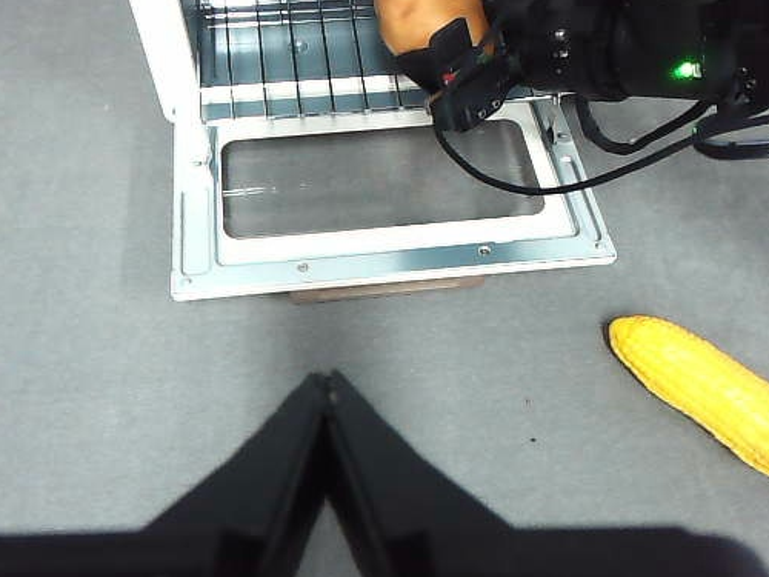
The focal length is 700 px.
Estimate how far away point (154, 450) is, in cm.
44.3
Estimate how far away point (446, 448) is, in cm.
44.4
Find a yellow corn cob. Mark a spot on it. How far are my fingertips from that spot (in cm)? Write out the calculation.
Where the fingertips would meet: at (329, 421), depth ≈ 12.3 cm
Yellow corn cob: at (686, 371), depth ≈ 43.0 cm
Ahead = object depth − fingertip depth = 43.0 − 12.3 = 30.7 cm
Right of the fingertips ≈ 22.1 cm
Down from the fingertips ≈ 4.3 cm
Straight-line distance = √(ahead² + right² + down²) = √(30.7² + 22.1² + 4.3²) = 38.1 cm
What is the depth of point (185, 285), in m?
0.445
